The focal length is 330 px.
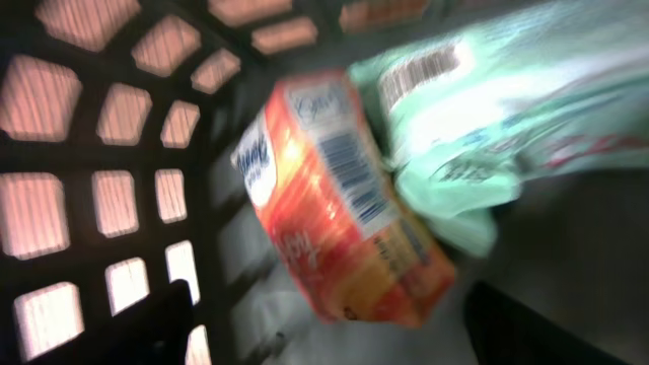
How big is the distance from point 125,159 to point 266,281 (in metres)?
0.07

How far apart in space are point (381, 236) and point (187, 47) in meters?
0.08

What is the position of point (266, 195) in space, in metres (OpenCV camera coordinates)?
(-0.018, 0.004, 0.099)

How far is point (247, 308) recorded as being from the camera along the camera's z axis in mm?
147

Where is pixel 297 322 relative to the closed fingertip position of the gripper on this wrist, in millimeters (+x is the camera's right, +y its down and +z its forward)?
(-12, 28, 49)

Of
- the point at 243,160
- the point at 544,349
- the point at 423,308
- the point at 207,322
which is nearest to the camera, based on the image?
the point at 544,349

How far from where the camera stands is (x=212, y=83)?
122 mm

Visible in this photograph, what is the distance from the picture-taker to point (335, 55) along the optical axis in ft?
0.40

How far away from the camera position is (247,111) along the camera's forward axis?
137mm

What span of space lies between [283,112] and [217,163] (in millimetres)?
66

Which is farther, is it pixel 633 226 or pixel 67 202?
pixel 633 226

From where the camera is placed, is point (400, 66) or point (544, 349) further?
point (400, 66)

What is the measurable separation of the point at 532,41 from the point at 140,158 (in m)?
0.12

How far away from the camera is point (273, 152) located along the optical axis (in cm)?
9.2

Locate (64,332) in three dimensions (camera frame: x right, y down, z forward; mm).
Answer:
(-72, 40, 89)

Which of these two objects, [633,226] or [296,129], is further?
[633,226]

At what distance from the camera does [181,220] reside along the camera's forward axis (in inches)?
5.06

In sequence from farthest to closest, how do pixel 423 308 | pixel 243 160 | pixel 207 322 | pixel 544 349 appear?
pixel 207 322
pixel 243 160
pixel 423 308
pixel 544 349

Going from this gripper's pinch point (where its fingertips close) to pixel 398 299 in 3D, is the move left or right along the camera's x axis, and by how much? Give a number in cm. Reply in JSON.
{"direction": "right", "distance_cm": 1.9}

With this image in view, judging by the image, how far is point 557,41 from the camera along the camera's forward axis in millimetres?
84

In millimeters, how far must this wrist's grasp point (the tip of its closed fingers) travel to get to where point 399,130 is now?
54

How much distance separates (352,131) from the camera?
0.09m

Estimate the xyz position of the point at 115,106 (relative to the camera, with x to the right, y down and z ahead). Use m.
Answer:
(-0.064, -0.023, 0.098)

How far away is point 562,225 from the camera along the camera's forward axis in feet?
0.39

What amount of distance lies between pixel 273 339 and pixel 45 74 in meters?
0.13

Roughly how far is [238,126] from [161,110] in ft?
0.11

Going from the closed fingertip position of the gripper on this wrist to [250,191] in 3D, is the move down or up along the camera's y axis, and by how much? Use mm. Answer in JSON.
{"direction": "up", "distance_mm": 31}
